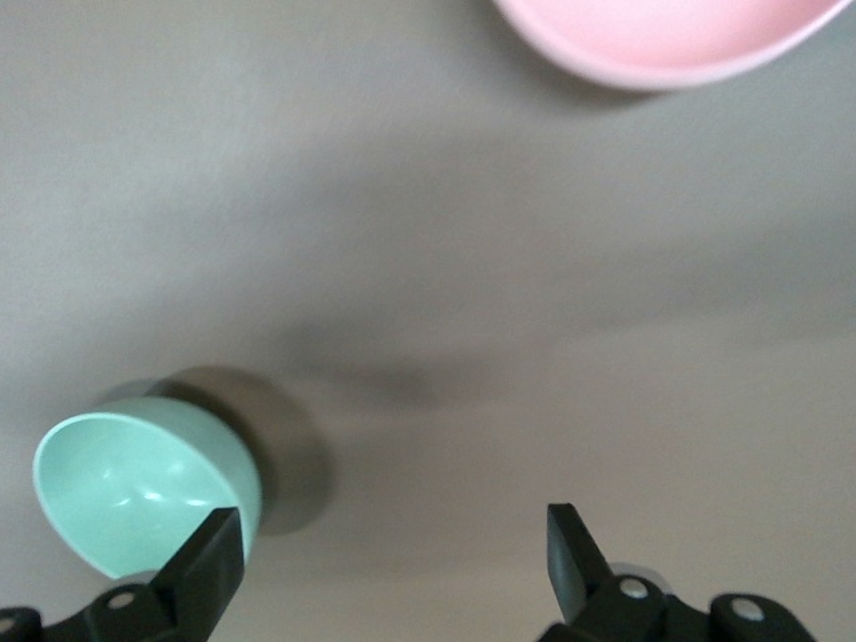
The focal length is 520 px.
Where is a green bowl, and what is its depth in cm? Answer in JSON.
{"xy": [131, 471], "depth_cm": 35.9}
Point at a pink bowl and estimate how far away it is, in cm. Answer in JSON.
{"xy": [622, 43], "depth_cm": 19.6}
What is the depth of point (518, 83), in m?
0.227
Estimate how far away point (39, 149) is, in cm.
28.1
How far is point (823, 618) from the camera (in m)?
0.314
